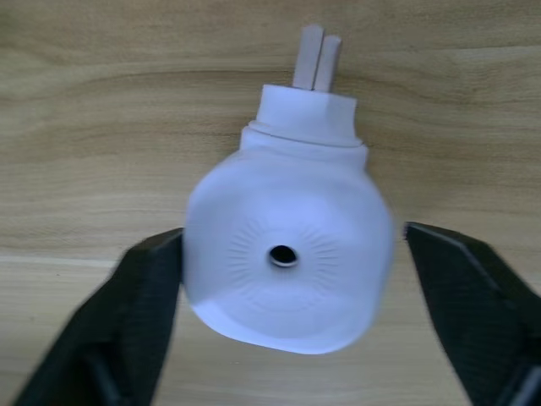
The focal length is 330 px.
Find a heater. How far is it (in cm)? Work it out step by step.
Location: (287, 255)
Opposite edges: (273, 348), (318, 26)
Size in pixels = sqrt((318 - 273)^2 + (348 - 26)^2) = 325 px
Real size ≈ 8.8 cm
Distance from the camera = focal length * real size / size in pixels = 330 * 8.8 / 325 = 8.9 cm
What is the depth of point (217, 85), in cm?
10.8
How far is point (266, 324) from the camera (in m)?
0.091
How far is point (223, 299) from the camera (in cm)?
9.1
